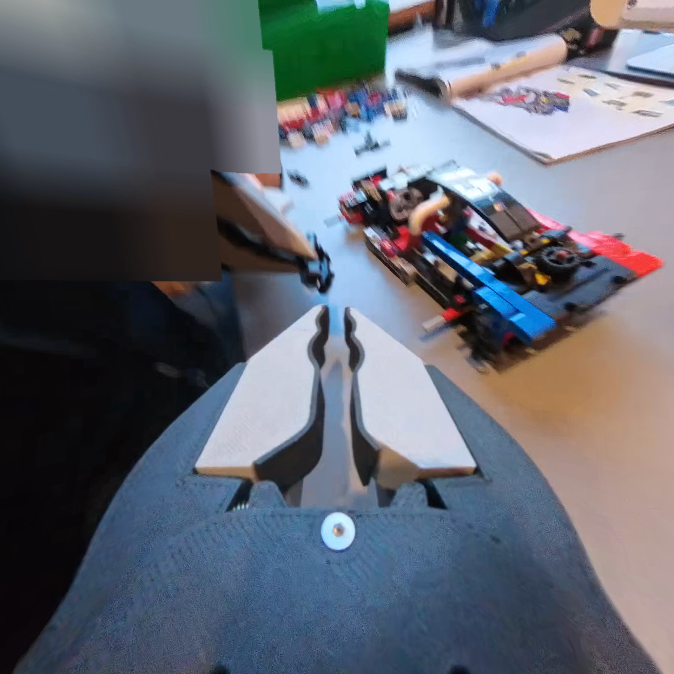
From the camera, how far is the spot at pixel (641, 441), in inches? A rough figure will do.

roughly 6 inches

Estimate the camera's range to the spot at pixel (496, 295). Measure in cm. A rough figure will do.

roughly 16 centimetres

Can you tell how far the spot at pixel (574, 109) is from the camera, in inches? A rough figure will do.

roughly 14 inches

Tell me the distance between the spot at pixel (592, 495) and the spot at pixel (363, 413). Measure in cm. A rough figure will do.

roughly 14 centimetres

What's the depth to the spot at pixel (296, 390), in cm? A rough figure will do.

roughly 8 centimetres

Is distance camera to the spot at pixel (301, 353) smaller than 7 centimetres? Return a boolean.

false

